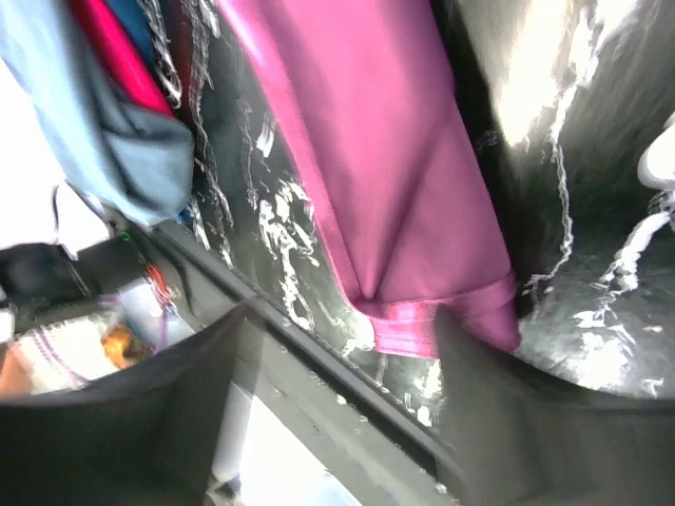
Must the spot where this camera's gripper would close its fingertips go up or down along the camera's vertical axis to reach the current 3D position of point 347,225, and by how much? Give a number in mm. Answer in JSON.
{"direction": "up", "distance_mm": 32}

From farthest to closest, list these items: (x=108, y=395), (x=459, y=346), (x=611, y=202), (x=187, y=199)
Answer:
(x=187, y=199) > (x=611, y=202) > (x=459, y=346) > (x=108, y=395)

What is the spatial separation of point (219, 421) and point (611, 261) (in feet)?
0.40

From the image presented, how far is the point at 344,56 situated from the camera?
130 mm

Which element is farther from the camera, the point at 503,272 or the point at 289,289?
the point at 289,289

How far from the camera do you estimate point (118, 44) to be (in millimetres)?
258

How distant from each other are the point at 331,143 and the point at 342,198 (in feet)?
0.07

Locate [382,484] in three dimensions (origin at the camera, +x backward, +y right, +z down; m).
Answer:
(-0.309, 0.031, 0.171)

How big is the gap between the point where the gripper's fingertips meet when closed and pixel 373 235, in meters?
0.03

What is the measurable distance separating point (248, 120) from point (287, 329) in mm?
156

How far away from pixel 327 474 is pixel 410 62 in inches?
14.36

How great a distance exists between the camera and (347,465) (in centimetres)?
33.9

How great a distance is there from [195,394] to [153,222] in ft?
0.88

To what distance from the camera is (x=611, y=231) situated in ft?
0.41

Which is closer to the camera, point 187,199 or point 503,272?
point 503,272

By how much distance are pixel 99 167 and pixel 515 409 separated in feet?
0.96

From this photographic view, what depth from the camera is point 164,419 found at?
0.07 metres

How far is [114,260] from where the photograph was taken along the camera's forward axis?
446 mm

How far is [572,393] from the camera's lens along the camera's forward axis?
6.9 cm

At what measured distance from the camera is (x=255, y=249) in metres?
0.29

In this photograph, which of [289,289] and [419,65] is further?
[289,289]

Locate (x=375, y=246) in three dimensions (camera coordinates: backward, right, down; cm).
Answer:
(-15.2, 1.3, -0.4)

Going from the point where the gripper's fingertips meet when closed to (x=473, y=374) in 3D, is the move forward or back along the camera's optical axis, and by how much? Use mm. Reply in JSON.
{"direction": "back", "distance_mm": 66}

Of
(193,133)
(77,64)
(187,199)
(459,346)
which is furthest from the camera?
(187,199)

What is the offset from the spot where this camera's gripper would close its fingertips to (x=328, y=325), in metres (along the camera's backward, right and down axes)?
(-0.117, -0.007, 0.024)

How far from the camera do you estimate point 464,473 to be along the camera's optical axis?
89 mm

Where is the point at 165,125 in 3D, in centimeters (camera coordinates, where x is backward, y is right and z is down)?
(-27.7, -11.9, -8.9)
